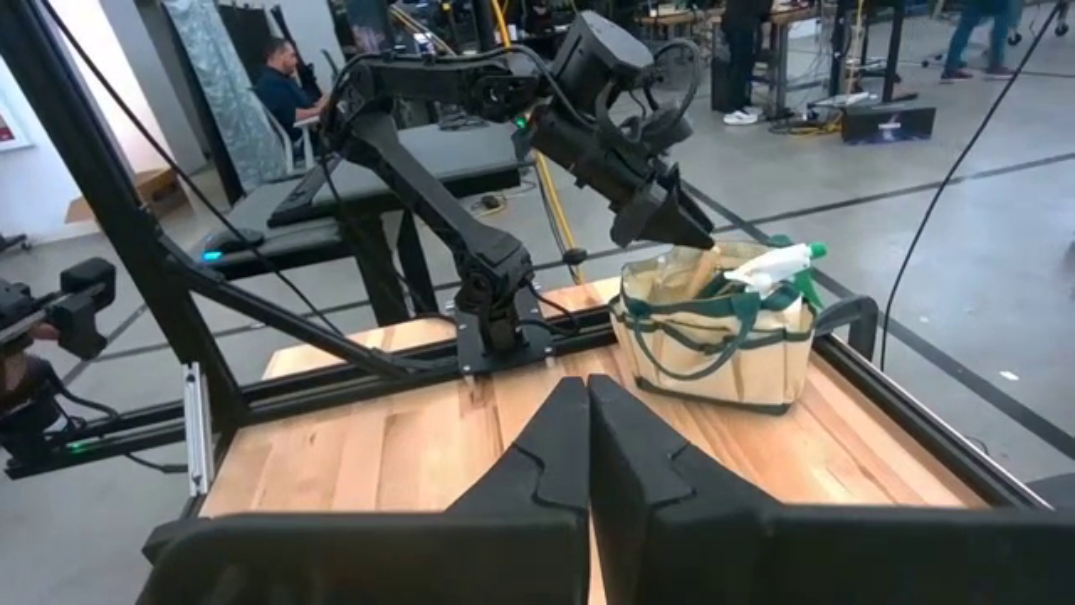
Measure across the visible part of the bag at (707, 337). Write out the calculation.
Physical size ≈ 17.8 cm
Edge pixels: (697, 398), (725, 242)
Size in pixels = √((725 − 697)² + (398 − 242)²) = 158 px
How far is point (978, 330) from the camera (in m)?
1.950
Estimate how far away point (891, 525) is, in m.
0.036
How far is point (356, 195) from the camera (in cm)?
106.5
